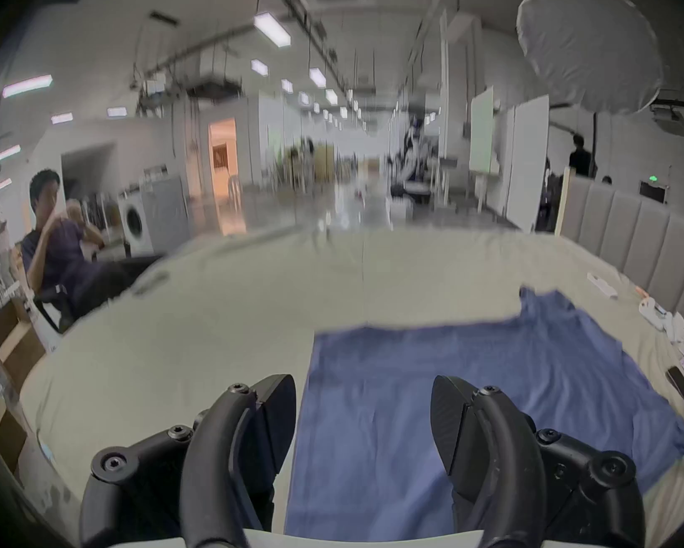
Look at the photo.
In this image, the depth of pixel (389, 344) is roughly 0.4 metres.
In this image, the depth of pixel (239, 218) is roughly 3.8 metres.
In this image, the depth of pixel (521, 202) is roughly 2.5 metres.
In this image, the depth of pixel (334, 123) is roughly 6.2 metres.
